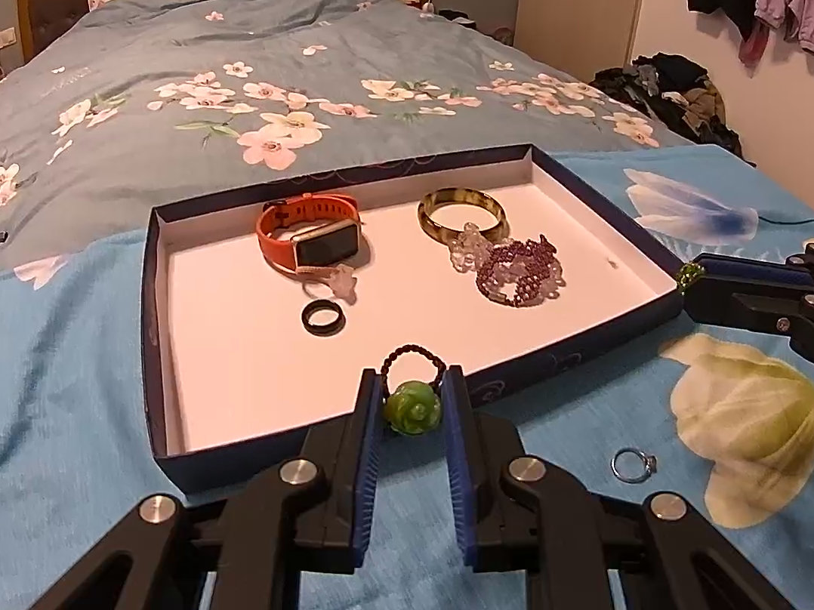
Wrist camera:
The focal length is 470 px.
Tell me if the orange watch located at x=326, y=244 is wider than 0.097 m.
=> no
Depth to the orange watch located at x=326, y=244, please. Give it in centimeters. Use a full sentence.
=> Relative to the camera, the orange watch located at x=326, y=244 sits at a depth of 27.0 cm.
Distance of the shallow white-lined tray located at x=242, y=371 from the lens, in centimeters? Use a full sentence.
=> Looking through the camera, the shallow white-lined tray located at x=242, y=371 is about 21.6 cm away.
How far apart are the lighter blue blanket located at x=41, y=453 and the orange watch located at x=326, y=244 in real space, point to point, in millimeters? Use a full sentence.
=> The vector from the lighter blue blanket located at x=41, y=453 to the orange watch located at x=326, y=244 has a length of 200 mm.
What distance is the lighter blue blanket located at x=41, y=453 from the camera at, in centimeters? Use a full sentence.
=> The lighter blue blanket located at x=41, y=453 has a depth from the camera of 15.7 cm.
